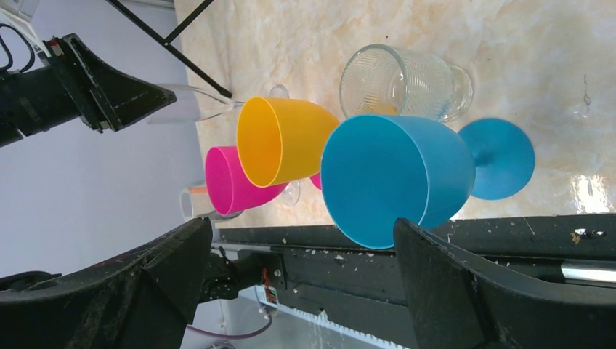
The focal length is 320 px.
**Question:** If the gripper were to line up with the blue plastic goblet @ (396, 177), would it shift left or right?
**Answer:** right

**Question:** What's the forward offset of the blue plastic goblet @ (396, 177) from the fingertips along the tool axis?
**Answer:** 0.076 metres

